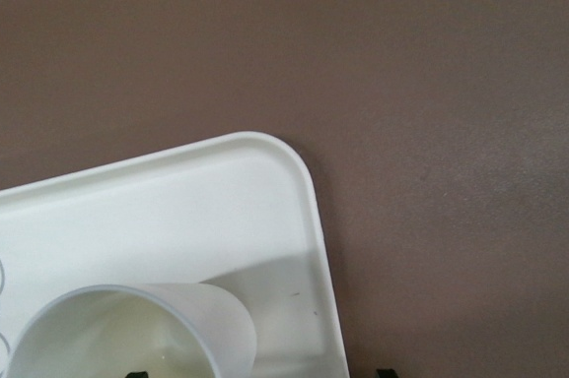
**Should someone who says the cup at pixel (117, 345) appears right of the gripper in the wrist camera view be corrected? Return JSON.**
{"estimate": "yes"}

**If you had to point to where the tray at pixel (168, 225) is, would you point left or right of centre? Return JSON.**
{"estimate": "left"}

